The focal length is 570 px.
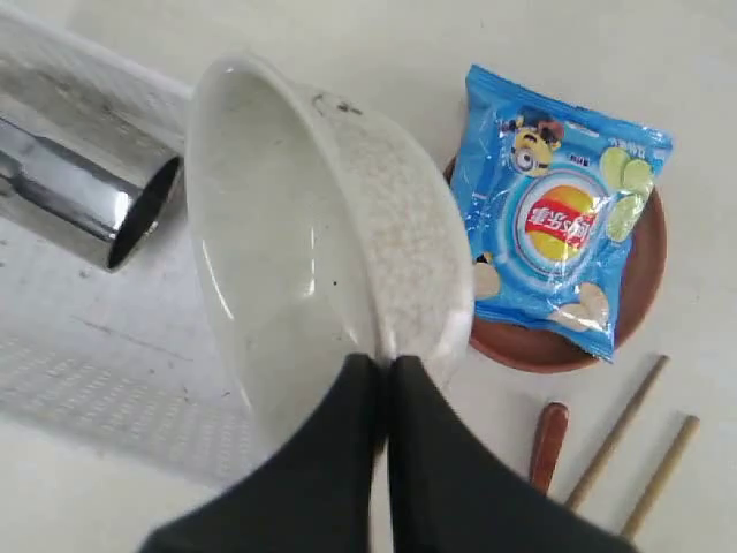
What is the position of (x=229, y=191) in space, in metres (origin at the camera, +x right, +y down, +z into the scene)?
(-0.049, -0.022, 0.200)

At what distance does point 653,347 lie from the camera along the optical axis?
0.360 metres

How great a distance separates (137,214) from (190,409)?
4.38 inches

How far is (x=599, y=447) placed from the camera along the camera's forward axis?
35.6 cm

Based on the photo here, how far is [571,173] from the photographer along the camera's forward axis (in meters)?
0.298

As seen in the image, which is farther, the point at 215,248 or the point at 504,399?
the point at 504,399

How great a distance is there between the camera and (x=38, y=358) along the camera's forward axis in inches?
11.89

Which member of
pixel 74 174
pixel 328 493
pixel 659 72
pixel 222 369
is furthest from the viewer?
pixel 659 72

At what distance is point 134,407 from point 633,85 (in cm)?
33.9

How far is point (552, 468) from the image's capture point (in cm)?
34.8

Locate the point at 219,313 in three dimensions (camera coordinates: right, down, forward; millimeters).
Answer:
(-54, 22, 209)

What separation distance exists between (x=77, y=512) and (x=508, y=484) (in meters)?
0.315

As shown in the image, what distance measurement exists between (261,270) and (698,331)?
0.298 metres

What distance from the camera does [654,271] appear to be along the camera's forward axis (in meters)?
0.349

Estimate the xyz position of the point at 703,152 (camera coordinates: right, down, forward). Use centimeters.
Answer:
(21.2, -6.4, 36.2)

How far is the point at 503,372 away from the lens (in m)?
0.345

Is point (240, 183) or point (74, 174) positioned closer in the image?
point (240, 183)

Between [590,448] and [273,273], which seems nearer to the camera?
[273,273]

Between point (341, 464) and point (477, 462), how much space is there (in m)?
0.018

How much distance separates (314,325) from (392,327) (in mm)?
90

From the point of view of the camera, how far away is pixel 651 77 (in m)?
0.353

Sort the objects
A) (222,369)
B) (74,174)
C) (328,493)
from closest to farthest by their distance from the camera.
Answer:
1. (328,493)
2. (74,174)
3. (222,369)

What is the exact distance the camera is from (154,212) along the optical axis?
0.933 feet
